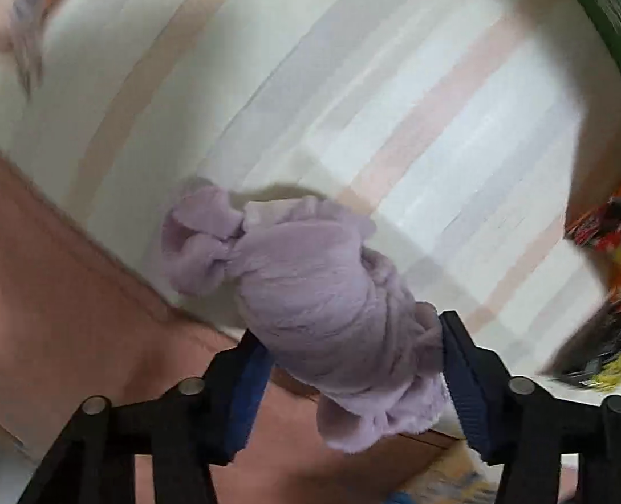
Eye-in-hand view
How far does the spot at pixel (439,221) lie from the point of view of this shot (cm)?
~11.0 cm
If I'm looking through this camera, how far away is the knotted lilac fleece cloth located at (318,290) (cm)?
~9.0 cm
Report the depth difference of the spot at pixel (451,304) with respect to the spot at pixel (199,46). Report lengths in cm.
~4.3 cm
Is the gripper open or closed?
Its jaws are apart, with a soft bundle between them.
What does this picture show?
A two-fingered gripper is around a bundled, soft purple item above a pale striped surface, with parts of some colourful packages at the edges.
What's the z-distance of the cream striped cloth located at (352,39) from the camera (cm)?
~8.4 cm
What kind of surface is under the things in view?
A pale surface with pastel stripes
